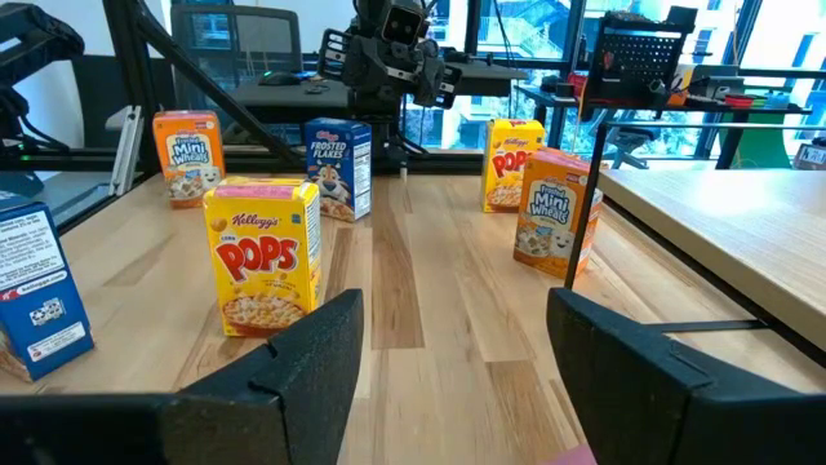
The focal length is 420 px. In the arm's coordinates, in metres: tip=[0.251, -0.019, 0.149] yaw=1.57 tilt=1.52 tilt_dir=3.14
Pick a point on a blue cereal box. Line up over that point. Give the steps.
Blue cereal box: pixel (340, 140)
Going straight down, the gripper lands: below the image
Error right in the image ≈ -0.109 m
Error up in the image ≈ 0.423 m
Image right, in the arm's axes = (cos(yaw), sin(yaw)) = (cos(1.57), sin(1.57)) = (0.001, 1.000)
Image up, in the arm's axes = (-sin(yaw), cos(yaw)) = (-1.000, 0.001)
Move = error right * image right + error up * image up = -0.109 * (0.001, 1.000) + 0.423 * (-1.000, 0.001) = (-0.423, -0.109) m
Target = tip + move = (0.251, -0.019) + (-0.423, -0.109) = (-0.172, -0.128) m
Length of the move = sqrt((-0.423)^2 + (-0.109)^2) = 0.437 m
Already lined up (within 0.02 m)? 0.437 >= 0.02, so no
